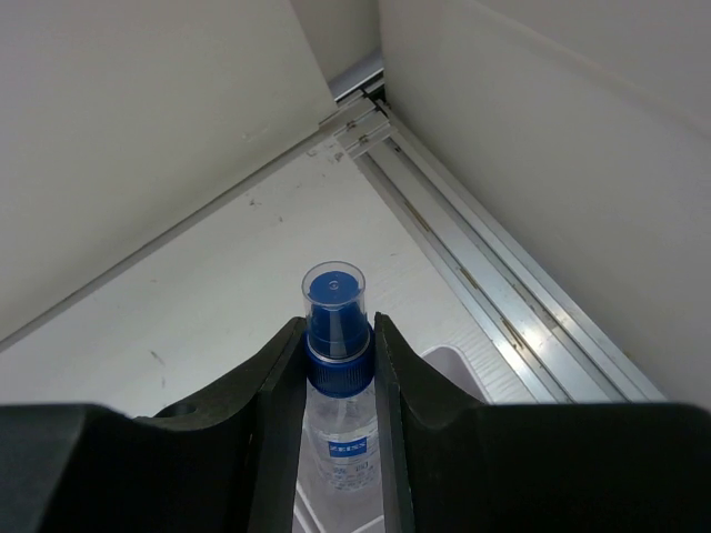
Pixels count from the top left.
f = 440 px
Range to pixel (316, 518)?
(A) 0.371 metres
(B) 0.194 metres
(B) 0.194 metres
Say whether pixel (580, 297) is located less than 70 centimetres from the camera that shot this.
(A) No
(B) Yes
(B) Yes
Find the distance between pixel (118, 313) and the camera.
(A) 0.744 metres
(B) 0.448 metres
(B) 0.448 metres
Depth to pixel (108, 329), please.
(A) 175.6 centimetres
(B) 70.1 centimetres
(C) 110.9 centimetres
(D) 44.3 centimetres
(D) 44.3 centimetres
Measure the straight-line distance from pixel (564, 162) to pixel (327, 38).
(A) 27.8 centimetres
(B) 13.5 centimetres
(A) 27.8 centimetres
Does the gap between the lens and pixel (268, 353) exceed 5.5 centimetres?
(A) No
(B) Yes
(B) Yes
